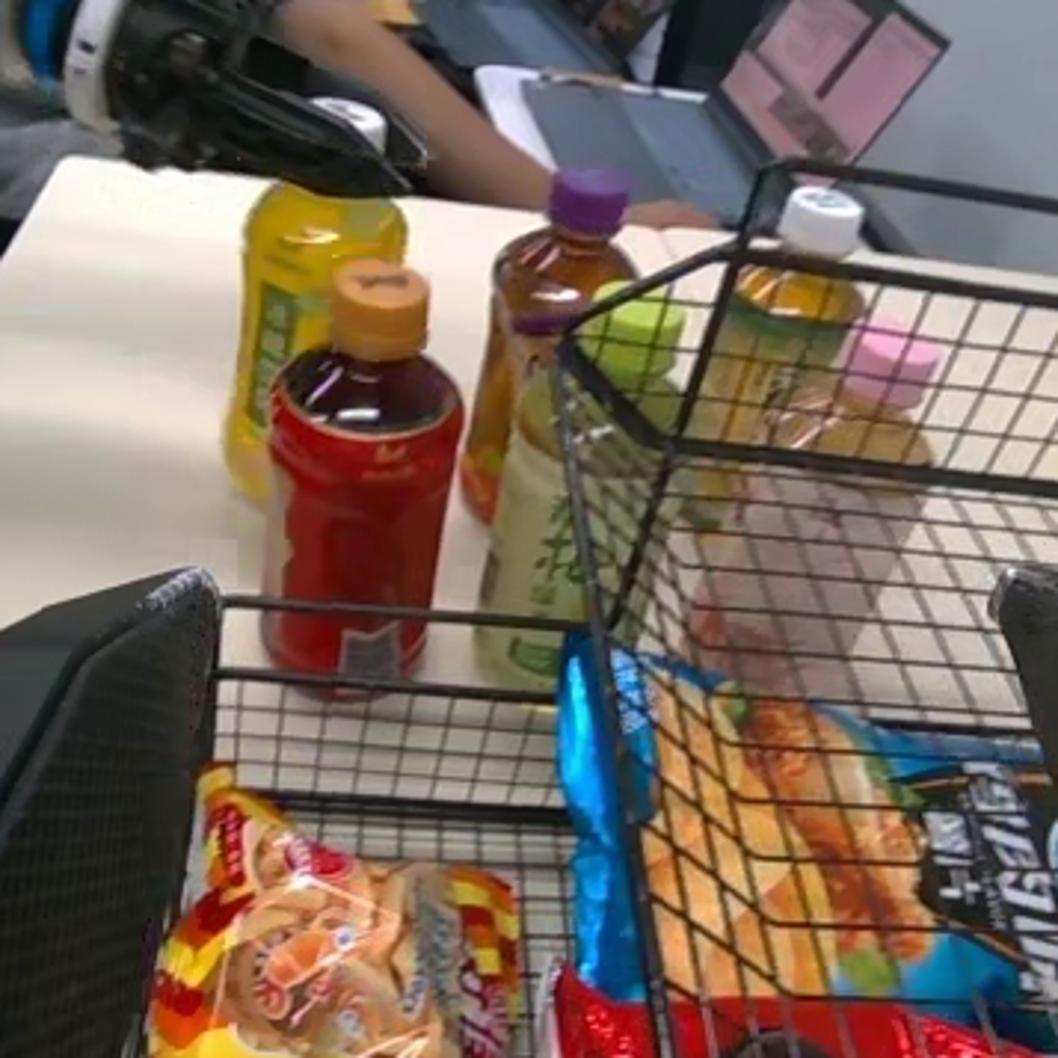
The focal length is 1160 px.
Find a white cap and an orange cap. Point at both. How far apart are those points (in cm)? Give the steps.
White cap: pixel (822, 223), depth ≈ 43.5 cm
Orange cap: pixel (380, 300), depth ≈ 32.5 cm
Difference in the image plane ≈ 15.9 cm
Depth difference = 43.5 − 32.5 = 11.0 cm
Distance = √(difference in the image plane² + depth difference²) = √(15.9² + 11.0²) = 19.3 cm
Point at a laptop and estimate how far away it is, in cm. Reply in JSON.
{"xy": [840, 54], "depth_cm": 115.9}
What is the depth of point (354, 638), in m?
0.381
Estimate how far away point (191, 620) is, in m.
0.094
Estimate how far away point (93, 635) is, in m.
0.077
